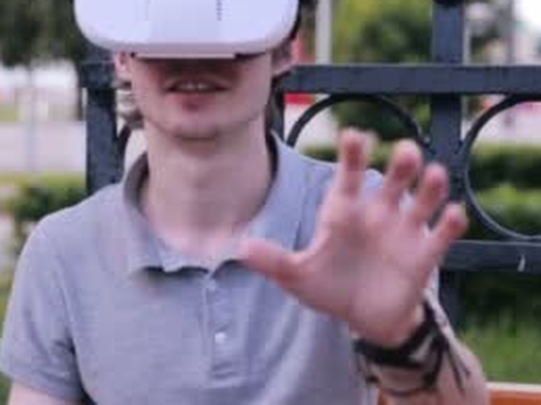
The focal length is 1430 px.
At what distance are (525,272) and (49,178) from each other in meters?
6.88

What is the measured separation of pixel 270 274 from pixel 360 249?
0.31ft

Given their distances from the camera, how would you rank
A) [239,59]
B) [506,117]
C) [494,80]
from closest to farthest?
[239,59]
[494,80]
[506,117]

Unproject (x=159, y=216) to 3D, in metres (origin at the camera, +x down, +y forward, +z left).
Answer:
(0.02, 1.82, 0.14)

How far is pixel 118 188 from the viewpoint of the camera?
1.87m

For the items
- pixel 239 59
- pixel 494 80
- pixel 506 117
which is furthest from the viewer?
pixel 506 117

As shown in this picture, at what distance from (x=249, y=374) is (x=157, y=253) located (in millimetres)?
191

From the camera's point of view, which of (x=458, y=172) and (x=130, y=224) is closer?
(x=130, y=224)

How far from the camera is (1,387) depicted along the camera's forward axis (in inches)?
198

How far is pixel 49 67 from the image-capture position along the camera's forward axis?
28966mm

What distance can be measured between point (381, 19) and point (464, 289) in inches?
497

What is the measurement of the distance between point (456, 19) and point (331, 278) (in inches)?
34.0

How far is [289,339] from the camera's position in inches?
67.8

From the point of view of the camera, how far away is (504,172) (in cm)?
1173

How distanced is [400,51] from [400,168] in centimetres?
1833

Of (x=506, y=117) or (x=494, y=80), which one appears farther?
(x=506, y=117)

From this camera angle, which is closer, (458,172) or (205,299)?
(205,299)

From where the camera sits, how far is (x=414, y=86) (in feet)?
7.21

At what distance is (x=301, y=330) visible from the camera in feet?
5.63

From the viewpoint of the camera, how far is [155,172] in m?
1.81

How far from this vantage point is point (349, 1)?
21064 millimetres

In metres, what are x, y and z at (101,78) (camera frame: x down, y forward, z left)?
(-0.19, 2.22, 0.26)

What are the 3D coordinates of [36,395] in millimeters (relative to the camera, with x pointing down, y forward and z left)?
(248, 1823, 300)
